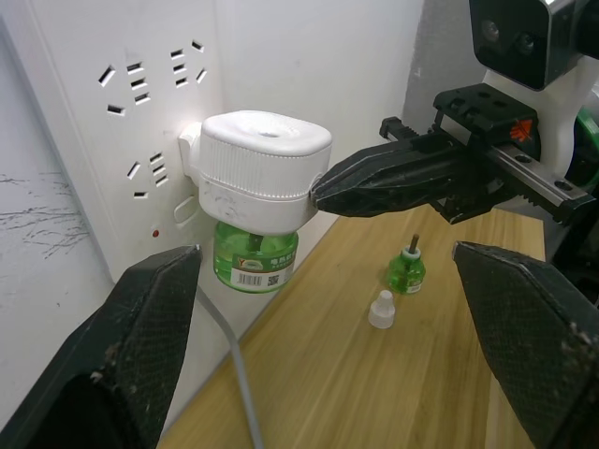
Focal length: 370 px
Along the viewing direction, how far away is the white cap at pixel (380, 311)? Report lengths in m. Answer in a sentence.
The white cap at pixel (380, 311) has a depth from the camera of 0.373 metres.
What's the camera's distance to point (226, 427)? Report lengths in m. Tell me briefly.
The distance from the camera to point (226, 427) is 0.291 metres.
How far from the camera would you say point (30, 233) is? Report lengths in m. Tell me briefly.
The z-distance from the camera to point (30, 233) is 0.163 metres.
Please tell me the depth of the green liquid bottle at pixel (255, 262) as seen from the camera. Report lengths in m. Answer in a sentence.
From the look of it, the green liquid bottle at pixel (255, 262) is 0.174 metres from the camera.
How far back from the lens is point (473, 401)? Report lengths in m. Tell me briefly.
The distance between the lens and point (473, 401) is 0.310 metres.
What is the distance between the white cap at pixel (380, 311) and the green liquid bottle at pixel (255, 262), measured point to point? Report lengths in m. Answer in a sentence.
Taking depth into account, the white cap at pixel (380, 311) and the green liquid bottle at pixel (255, 262) are 0.235 metres apart.
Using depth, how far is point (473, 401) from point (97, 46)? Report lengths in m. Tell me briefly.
Between point (473, 401) and point (97, 46), the distance is 0.361 metres.
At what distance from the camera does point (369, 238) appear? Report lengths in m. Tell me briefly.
The image puts point (369, 238) at a depth of 0.505 metres.
